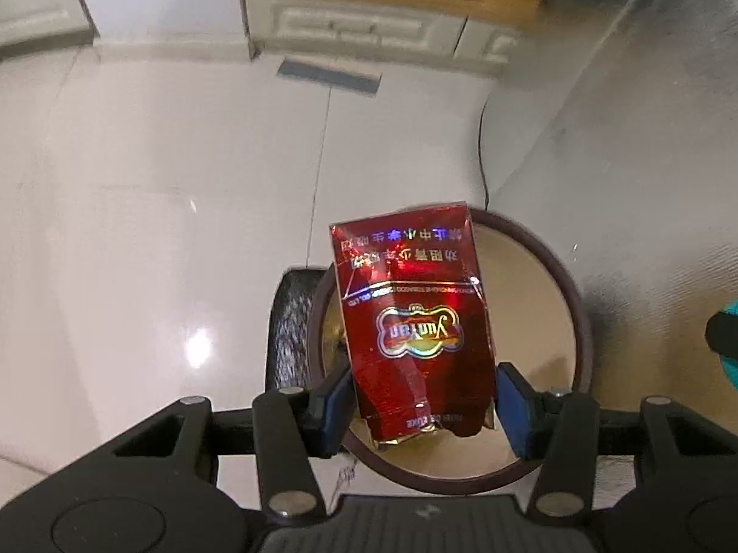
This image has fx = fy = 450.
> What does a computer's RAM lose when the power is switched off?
The data stored in it
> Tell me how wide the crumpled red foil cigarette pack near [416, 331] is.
4.8 centimeters
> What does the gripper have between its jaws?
It is holding a shiny red cigarette pack with its lettering upside down.
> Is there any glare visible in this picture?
Yes, a bright spot of light reflects off the shiny floor on the left.
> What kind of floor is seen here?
Glossy, pale tiles
